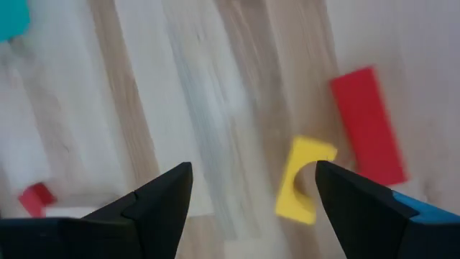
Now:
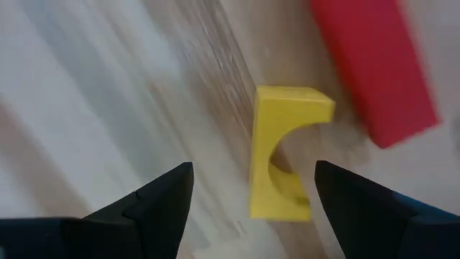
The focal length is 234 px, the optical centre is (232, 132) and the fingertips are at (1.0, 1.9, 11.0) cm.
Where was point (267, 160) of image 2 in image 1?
[292, 179]
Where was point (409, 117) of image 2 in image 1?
[385, 169]
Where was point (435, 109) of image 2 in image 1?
[403, 166]
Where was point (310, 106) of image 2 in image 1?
[323, 148]
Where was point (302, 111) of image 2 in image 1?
[318, 151]
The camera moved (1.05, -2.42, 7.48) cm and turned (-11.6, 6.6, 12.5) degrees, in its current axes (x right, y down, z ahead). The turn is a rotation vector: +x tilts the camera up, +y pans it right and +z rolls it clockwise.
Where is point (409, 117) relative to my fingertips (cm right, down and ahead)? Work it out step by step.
Same point in image 1: (385, 169)
Lens distortion: small
Without the rotation = (385, 169) rotated by (11.6, -6.6, -12.5) degrees = (349, 92)
Disparity in x = 349 - 409 = -60 px
Pixels from centre = 349 - 232 = 117 px
Depth = (focal length * move right - pixels from centre * move ahead) / disparity = (234 * 1.05 - 117 * 7.48) / (-60) = (245.7 - 875.16) / (-60) = -629.46 / (-60) = 10.5 cm
Right of the camera ~ 8.1 cm
Down from the camera ~ -0.7 cm
From the fingertips = (right, down, depth) - fingertips = (8.1, -0.7, 10.5) - (1.0, 1.9, 11.0) = (7.1, -2.6, -0.5) cm
If I closed now, would that point be between the fingertips? no
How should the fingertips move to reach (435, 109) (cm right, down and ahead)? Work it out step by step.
Same point in image 1: (403, 166)
Lens distortion: small
Without the rotation = (403, 166) rotated by (11.6, -6.6, -12.5) degrees = (364, 85)
Disparity in x = 364 - 435 = -71 px
Pixels from centre = 364 - 232 = 132 px
Depth = (focal length * move right - pixels from centre * move ahead) / disparity = (234 * 1.05 - 132 * 7.48) / (-71) = (245.7 - 987.36) / (-71) = -741.66 / (-71) = 10.4 cm
Right of the camera ~ 9.2 cm
Down from the camera ~ -1.0 cm
From the fingertips = (right, down, depth) - fingertips = (9.2, -1.0, 10.4) - (1.0, 1.9, 11.0) = (8.2, -2.9, -0.6) cm
If I closed now, would that point be between the fingertips? no
